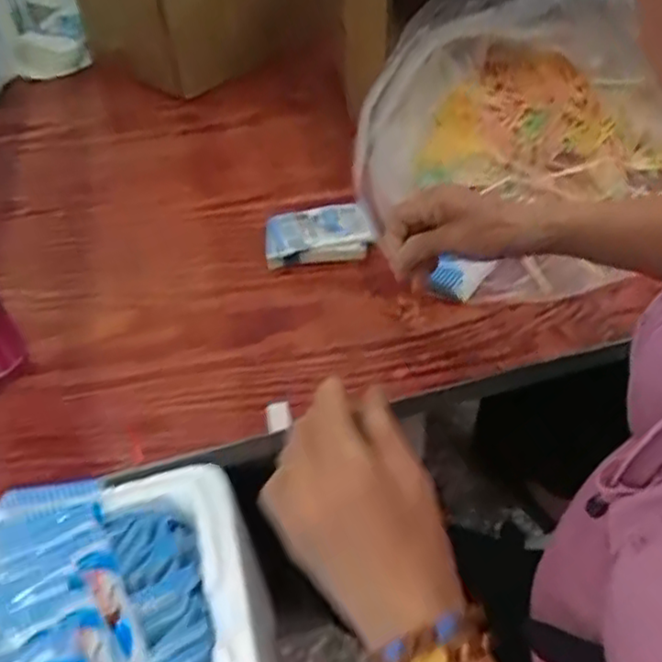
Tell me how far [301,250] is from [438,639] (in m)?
0.474

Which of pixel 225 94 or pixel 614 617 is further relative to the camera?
pixel 225 94

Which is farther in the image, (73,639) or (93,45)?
(93,45)

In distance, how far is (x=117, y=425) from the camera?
58.0cm

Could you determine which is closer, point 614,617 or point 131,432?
point 614,617

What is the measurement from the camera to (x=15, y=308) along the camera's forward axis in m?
0.702

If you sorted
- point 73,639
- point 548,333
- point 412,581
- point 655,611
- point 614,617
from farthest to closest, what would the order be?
point 548,333, point 73,639, point 412,581, point 614,617, point 655,611

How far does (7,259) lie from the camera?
72.9 cm

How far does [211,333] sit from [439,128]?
1.273 feet

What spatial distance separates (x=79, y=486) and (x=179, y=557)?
8.9 cm

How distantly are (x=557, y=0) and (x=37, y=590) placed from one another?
71.4cm

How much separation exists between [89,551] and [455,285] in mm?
402

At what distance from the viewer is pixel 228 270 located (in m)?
0.749

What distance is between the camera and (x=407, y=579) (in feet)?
1.016

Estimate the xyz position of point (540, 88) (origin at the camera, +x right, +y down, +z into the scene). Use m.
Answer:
(0.271, -0.314, 0.869)

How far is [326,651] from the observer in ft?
3.392

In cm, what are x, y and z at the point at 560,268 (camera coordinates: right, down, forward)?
(24.0, -6.6, 70.1)

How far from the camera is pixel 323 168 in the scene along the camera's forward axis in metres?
0.928

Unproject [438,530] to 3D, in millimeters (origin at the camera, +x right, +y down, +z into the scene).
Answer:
(52, 95, 321)

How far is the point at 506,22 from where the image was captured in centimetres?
71.5

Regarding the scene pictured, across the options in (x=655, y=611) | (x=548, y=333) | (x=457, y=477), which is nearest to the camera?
(x=655, y=611)

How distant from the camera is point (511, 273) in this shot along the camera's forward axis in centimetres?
67.5

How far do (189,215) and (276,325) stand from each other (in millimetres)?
242
